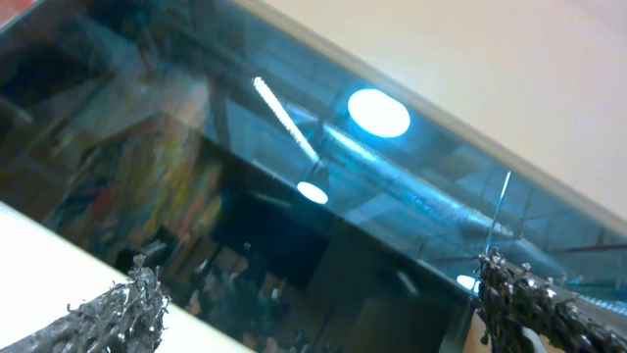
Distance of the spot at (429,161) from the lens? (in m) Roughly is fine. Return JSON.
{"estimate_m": 1.8}
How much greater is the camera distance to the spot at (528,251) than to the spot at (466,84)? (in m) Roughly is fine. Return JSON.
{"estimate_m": 1.7}
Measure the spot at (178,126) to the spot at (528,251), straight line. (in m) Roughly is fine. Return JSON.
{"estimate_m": 3.1}
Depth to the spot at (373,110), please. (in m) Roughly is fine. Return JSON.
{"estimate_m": 1.7}
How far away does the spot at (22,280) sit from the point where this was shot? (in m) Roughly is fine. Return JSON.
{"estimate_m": 0.7}
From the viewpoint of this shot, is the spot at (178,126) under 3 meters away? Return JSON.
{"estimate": true}
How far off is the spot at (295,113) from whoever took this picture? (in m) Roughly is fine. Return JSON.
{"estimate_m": 2.0}
